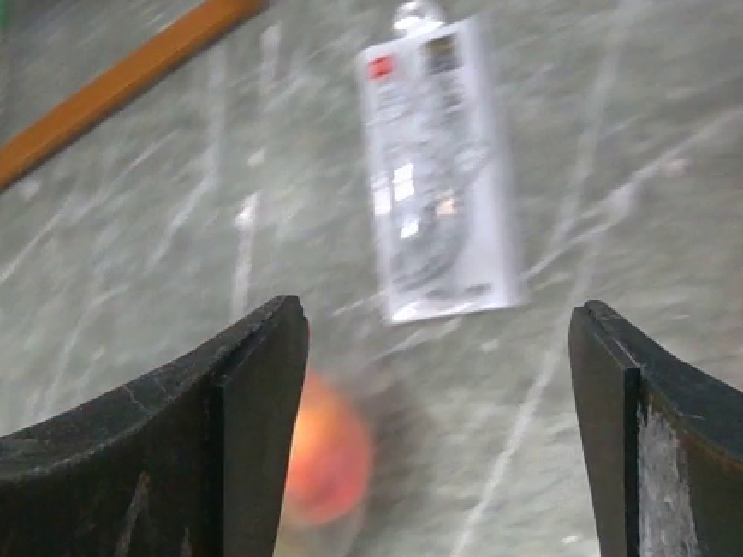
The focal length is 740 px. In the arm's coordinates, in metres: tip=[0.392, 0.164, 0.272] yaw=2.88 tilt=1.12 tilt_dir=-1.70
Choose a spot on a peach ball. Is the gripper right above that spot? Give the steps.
Peach ball: at (329, 453)
Spot straight below the gripper: (587, 368)
Gap right in the image ≈ -0.123 m
Gap up in the image ≈ -0.042 m
Image right, in the arm's axes = (cos(yaw), sin(yaw)) = (cos(2.88), sin(2.88)) = (-0.966, 0.259)
Image up, in the arm's axes = (-sin(yaw), cos(yaw)) = (-0.259, -0.966)
Move = gap right * image right + gap up * image up = -0.123 * (-0.966, 0.259) + (-0.042) * (-0.259, -0.966) = (0.130, 0.009) m
Goal = tip + move = (0.392, 0.164) + (0.130, 0.009) = (0.522, 0.173) m
Length of the move = sqrt(0.130^2 + 0.009^2) = 0.130 m
Lined up (within 0.02 m)? 0.130 >= 0.02, so no
